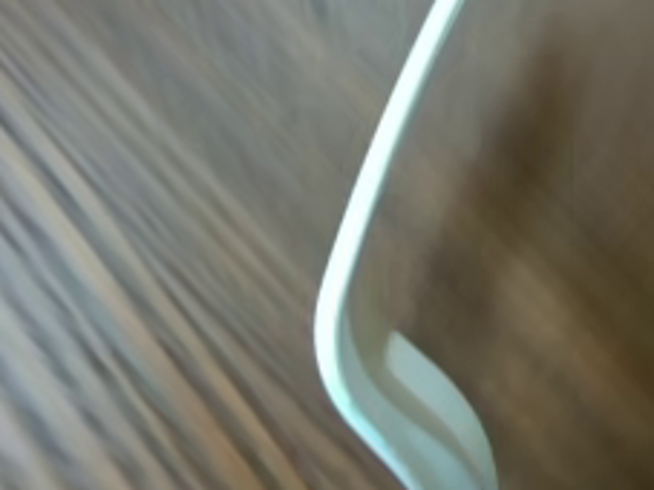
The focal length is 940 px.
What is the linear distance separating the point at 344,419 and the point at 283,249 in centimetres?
2.4

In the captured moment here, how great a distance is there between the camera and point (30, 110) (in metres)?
0.132

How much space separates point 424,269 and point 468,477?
0.028 metres

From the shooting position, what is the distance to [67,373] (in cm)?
13.3

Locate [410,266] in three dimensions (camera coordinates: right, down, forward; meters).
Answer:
(0.011, 0.003, 0.121)

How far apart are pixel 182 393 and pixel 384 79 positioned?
50 millimetres

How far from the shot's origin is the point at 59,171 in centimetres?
13.1

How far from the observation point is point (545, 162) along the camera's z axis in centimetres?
11.7

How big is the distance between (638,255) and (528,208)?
0.60 inches

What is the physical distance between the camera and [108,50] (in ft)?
0.421

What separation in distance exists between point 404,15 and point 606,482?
66 mm

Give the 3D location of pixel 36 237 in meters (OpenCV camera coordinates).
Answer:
(-0.038, -0.001, 0.133)

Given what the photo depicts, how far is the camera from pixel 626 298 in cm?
11.5

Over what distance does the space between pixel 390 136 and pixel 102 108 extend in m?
0.038

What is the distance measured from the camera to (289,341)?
0.126 meters

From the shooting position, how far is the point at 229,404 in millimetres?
128

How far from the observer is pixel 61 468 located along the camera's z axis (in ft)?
0.440

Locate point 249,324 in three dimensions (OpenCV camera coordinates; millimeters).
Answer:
(-10, 11, 127)
